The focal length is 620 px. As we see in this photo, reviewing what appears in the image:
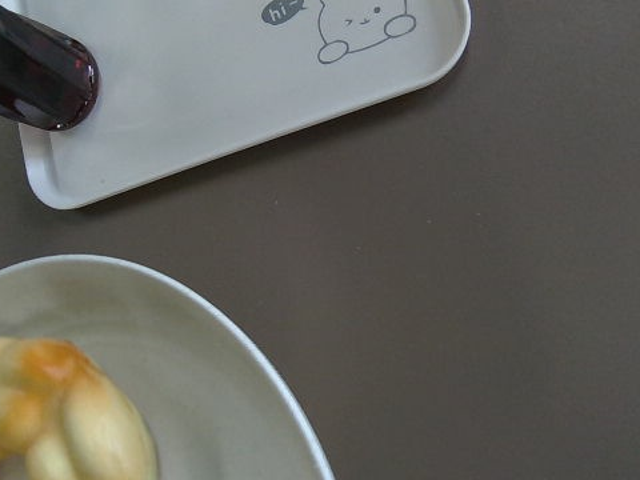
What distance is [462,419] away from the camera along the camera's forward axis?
331mm

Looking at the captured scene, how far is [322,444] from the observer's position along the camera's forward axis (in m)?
0.35

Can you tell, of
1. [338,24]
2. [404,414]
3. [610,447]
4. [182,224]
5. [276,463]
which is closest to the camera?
[276,463]

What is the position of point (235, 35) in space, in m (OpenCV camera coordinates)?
(-0.053, -0.129, 0.386)

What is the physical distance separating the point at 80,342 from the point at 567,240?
0.785 ft

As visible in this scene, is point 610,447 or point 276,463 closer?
point 276,463

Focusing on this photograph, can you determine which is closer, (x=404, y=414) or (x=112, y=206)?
(x=404, y=414)

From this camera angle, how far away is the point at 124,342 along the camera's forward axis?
199 mm

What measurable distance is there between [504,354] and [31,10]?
15.62 inches

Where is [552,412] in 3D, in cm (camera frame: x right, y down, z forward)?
(11.9, 8.8, 31.8)

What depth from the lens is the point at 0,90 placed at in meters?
0.35

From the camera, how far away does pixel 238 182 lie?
1.250 feet

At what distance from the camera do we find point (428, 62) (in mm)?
346

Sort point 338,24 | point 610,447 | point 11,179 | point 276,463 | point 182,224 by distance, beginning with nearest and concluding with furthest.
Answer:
point 276,463
point 610,447
point 338,24
point 182,224
point 11,179

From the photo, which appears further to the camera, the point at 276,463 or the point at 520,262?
the point at 520,262

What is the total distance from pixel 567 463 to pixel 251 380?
21.6cm

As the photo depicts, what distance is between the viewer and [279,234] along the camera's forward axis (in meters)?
0.37

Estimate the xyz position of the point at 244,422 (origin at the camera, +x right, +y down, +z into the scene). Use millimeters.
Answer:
(-22, 52, 175)

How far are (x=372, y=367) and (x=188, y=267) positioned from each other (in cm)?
13.2

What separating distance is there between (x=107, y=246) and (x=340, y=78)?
189 mm

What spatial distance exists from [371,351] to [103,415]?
190mm

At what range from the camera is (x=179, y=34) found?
15.72 inches

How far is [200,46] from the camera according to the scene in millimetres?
394
